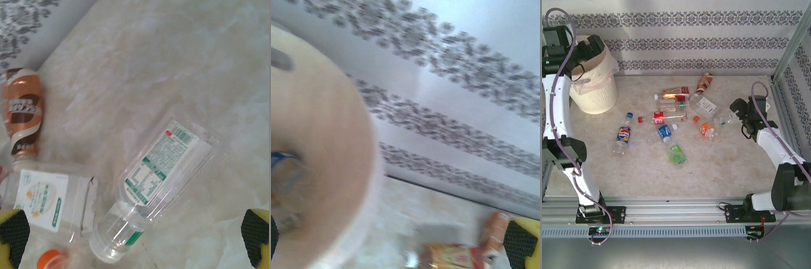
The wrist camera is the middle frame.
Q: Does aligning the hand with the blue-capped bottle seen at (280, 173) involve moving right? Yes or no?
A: No.
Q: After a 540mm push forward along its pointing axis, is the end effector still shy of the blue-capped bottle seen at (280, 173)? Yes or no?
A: No.
